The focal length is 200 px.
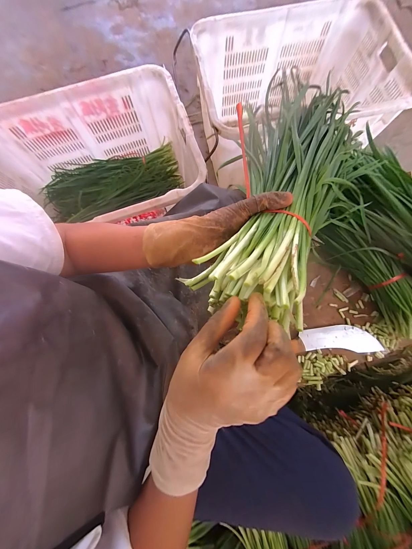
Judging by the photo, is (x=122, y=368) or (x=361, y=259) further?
(x=361, y=259)

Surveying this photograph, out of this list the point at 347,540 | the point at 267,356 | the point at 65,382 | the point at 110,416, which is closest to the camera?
the point at 267,356

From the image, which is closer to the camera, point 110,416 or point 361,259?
point 110,416

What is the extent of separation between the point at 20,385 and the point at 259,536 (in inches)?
24.56

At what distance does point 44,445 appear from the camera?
0.16m

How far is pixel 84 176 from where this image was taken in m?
0.85

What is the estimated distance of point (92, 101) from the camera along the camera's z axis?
2.174 ft

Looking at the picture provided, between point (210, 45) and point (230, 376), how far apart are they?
1105mm

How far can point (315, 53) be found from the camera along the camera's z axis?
83.1cm

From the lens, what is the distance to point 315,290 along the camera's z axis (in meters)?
0.52

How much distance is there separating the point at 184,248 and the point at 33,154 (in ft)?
2.90

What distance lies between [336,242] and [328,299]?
143 mm

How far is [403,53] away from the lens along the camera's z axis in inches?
26.35

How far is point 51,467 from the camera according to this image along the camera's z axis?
0.500 ft

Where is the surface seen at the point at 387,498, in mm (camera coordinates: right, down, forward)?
(365, 450, 411)

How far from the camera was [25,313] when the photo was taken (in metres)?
0.18

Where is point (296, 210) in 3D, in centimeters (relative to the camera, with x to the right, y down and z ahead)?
(10.5, -7.5, 23.7)

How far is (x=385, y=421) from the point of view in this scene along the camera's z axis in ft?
1.61

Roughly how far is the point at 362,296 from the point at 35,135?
113.0cm

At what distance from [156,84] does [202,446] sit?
931 mm

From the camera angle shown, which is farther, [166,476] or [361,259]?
[361,259]

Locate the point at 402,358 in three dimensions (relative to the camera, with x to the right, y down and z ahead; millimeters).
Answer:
(699, 301, 728)

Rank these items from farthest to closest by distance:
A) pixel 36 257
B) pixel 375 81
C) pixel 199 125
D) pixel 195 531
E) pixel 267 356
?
pixel 199 125, pixel 375 81, pixel 195 531, pixel 36 257, pixel 267 356
